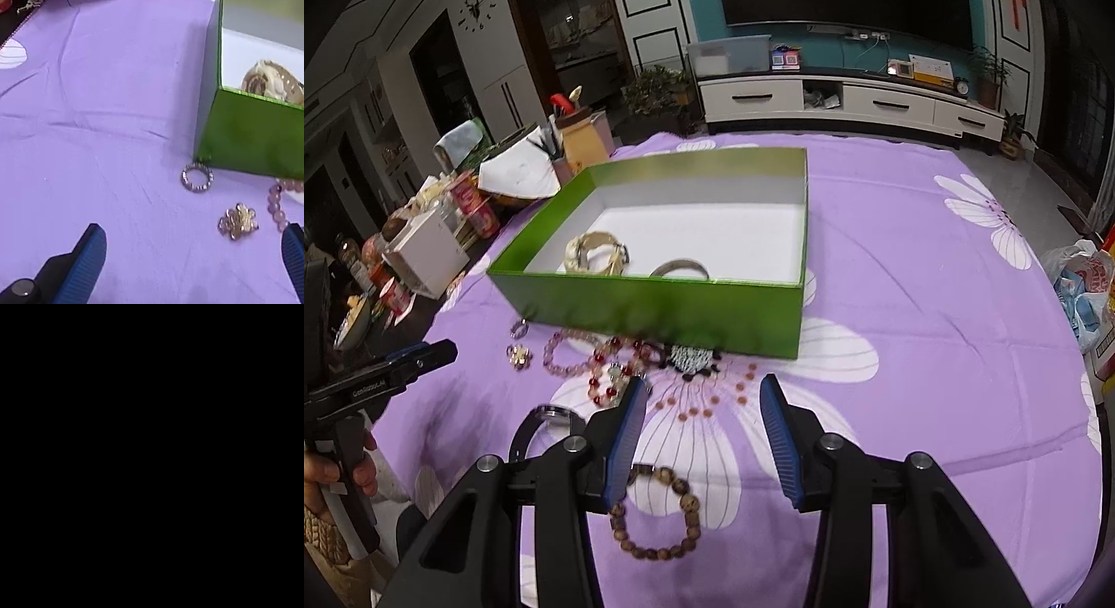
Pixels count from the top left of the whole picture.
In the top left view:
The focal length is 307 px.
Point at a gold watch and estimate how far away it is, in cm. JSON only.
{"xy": [274, 82], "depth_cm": 23.6}
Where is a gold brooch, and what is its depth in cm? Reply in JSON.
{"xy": [236, 221], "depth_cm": 19.7}
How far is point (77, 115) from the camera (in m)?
0.23
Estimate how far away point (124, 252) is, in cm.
17.4
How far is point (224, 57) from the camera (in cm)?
31.2
